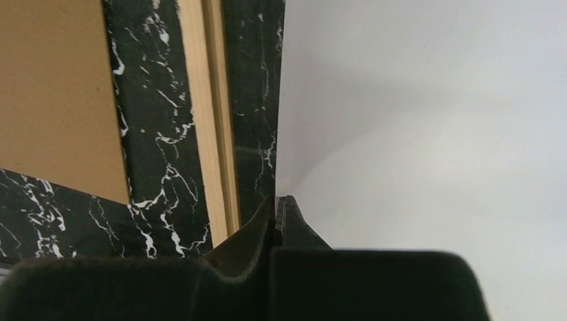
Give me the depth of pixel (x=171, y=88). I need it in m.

The camera is 0.243 meters from pixel (x=171, y=88).

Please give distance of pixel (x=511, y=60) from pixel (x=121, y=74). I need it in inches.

They're about 10.0 inches apart.

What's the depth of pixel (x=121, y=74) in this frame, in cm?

Depth: 24.7 centimeters.

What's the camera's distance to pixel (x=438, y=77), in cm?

I'd say 19.1 centimeters.

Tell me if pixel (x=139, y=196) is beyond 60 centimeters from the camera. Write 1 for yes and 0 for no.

0

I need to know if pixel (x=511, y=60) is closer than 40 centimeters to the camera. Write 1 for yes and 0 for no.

1

